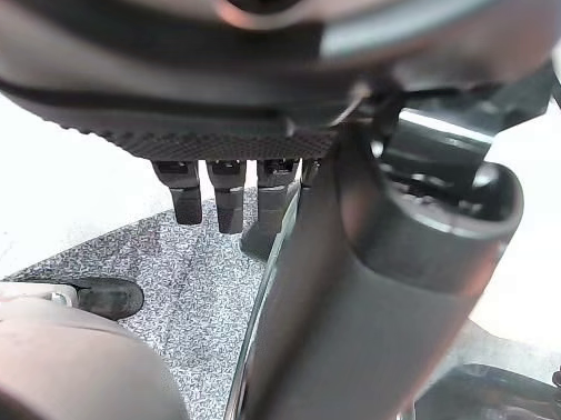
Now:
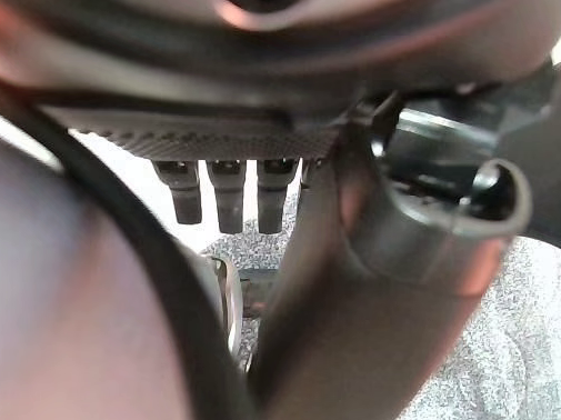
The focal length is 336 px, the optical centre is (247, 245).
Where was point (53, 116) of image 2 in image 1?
on the gripper
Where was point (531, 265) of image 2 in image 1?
hidden
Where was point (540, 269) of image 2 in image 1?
hidden
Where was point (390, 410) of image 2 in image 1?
on the gripper
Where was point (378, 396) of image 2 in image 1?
on the gripper
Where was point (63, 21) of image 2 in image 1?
on the gripper
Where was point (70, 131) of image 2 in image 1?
on the gripper
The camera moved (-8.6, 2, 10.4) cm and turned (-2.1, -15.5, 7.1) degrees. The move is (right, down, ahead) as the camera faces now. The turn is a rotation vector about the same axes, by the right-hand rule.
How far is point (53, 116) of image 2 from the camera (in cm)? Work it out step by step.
Match in image 1: it moves with the camera, so can't triangulate
Depth ≈ 6.4 cm
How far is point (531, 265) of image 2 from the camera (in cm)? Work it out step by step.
Match in image 1: hidden, so can't triangulate
Depth ≈ 56.1 cm
